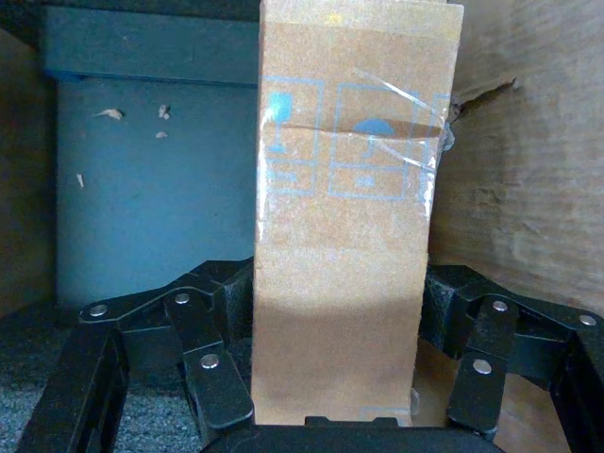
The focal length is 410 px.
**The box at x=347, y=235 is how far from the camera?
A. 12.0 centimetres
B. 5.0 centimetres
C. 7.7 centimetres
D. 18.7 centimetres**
A

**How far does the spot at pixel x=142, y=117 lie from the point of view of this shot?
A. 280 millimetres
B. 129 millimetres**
A

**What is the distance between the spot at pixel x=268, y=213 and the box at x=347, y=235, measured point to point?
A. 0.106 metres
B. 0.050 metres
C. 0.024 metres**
C

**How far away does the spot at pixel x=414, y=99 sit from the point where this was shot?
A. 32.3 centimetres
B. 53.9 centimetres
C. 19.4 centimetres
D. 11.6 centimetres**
D

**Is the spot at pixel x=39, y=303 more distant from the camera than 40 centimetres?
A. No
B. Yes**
A

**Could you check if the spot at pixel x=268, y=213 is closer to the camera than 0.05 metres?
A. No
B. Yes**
A

